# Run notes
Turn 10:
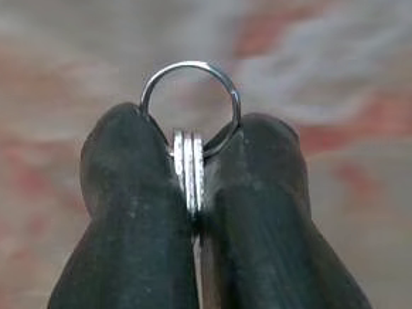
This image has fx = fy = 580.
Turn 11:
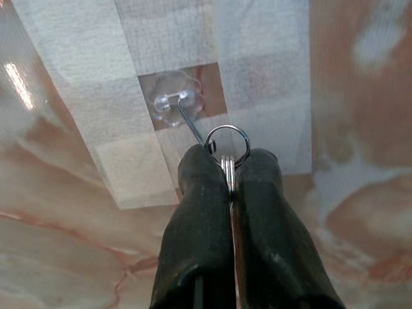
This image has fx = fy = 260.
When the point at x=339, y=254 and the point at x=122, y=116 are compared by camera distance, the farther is the point at x=339, y=254.
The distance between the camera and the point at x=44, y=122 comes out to 11.1cm.
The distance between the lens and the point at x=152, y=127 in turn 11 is 11.1cm.
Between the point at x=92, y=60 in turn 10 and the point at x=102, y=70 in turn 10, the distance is 1.0cm.
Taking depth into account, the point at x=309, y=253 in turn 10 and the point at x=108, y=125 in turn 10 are 4.3cm apart.
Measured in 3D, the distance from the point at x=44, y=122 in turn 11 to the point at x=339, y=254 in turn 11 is 17.8cm.
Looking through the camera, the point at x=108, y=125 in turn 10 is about 9.4cm away.
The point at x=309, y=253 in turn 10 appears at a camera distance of 6.5cm.
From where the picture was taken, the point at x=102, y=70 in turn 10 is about 41.8cm away.
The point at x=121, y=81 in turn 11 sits 10.0cm from the camera.
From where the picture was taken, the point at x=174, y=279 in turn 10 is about 6.3cm away.
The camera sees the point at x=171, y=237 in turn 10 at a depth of 6.9cm.
